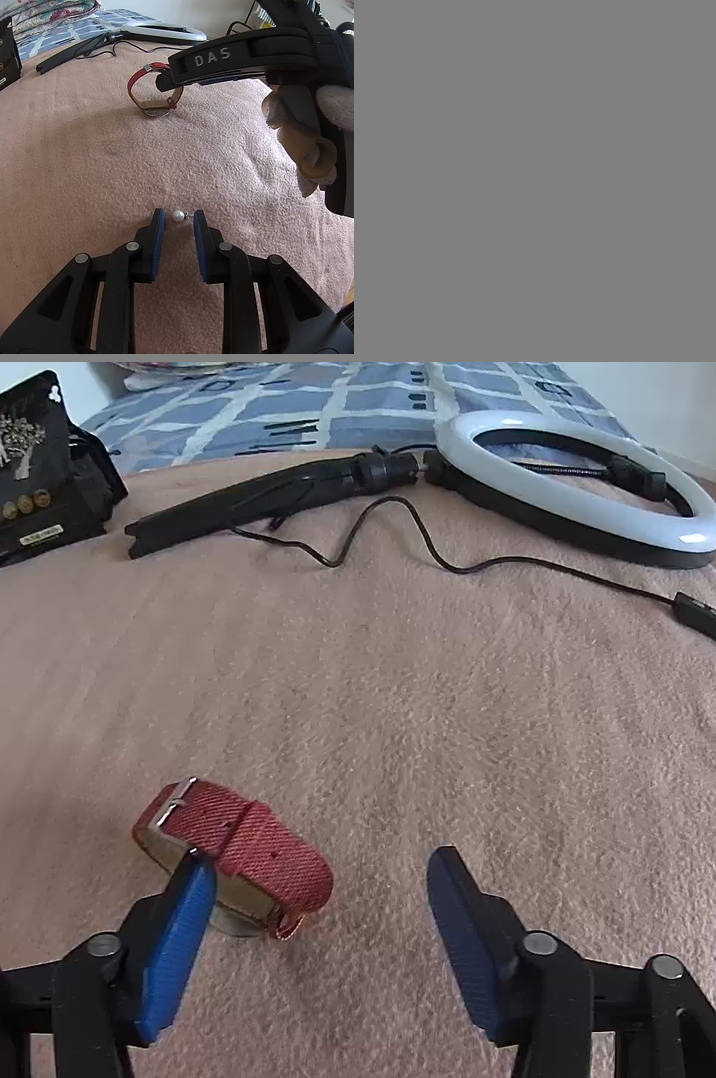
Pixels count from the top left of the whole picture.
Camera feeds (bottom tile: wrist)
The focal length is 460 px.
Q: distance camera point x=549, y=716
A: 18.2cm
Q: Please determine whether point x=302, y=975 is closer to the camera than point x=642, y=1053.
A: no
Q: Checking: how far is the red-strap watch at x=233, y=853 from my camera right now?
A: 11.2cm
